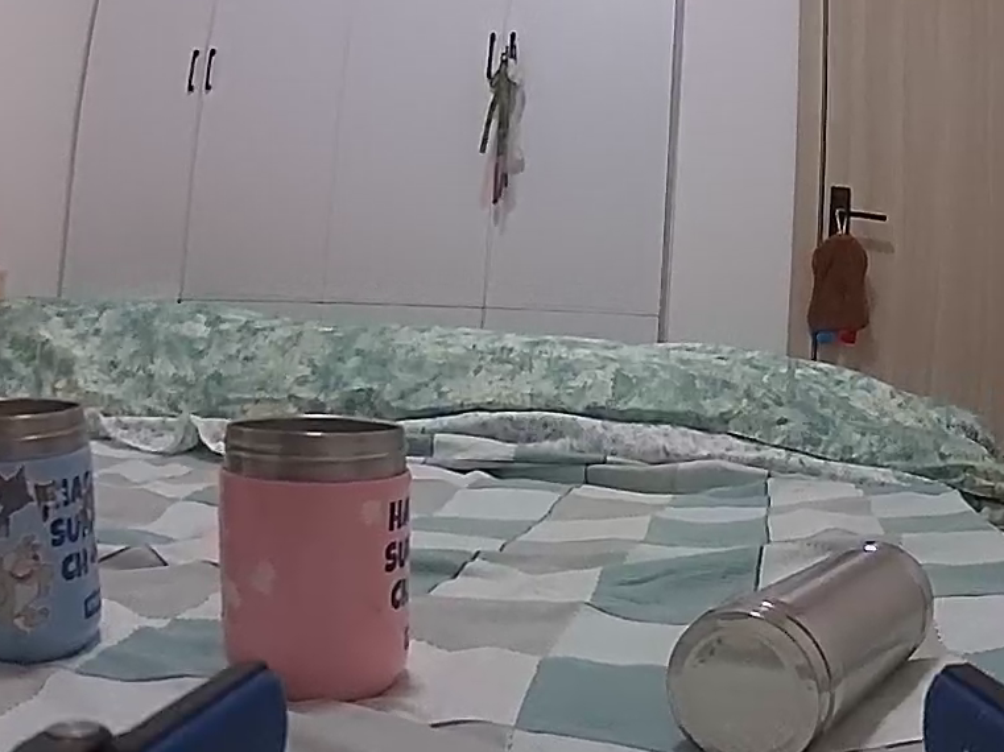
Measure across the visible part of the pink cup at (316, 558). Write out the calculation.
True span ≈ 7.6 cm
Opposite edges: (220, 558), (408, 558)
Span in the image = 408 - 220 = 188 px
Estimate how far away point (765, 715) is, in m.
0.329
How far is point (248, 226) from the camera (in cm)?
234.9
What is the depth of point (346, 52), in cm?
229.4
